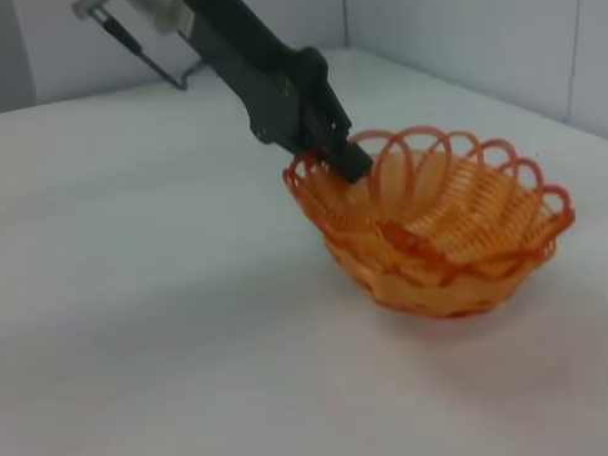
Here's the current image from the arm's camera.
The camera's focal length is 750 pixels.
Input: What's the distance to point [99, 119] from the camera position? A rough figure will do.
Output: 0.84 meters
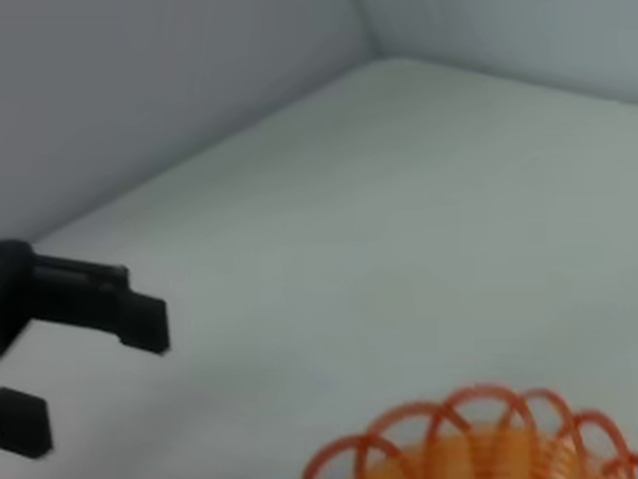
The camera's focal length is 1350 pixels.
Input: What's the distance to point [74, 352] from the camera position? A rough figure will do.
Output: 0.79 meters
